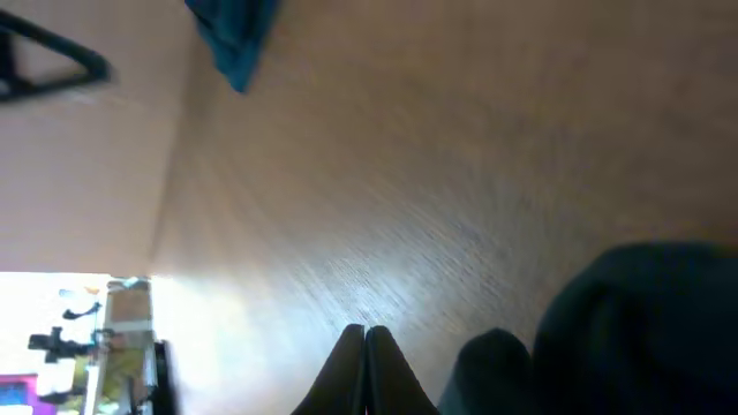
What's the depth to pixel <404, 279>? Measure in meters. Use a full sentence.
Relative to the camera, pixel <404, 279> sits at a depth of 0.166m.
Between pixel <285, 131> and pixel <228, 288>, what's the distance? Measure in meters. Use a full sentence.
Pixel <285, 131> and pixel <228, 288> are 0.170m apart.
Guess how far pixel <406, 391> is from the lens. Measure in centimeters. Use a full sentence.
The z-distance from the camera to pixel <406, 391> is 6.0cm.
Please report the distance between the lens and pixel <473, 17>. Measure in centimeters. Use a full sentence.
In camera coordinates, pixel <473, 17> has a depth of 15.1cm.
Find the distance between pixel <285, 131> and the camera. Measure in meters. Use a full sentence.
The z-distance from the camera to pixel <285, 131> is 0.295m.
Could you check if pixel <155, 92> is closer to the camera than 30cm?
No
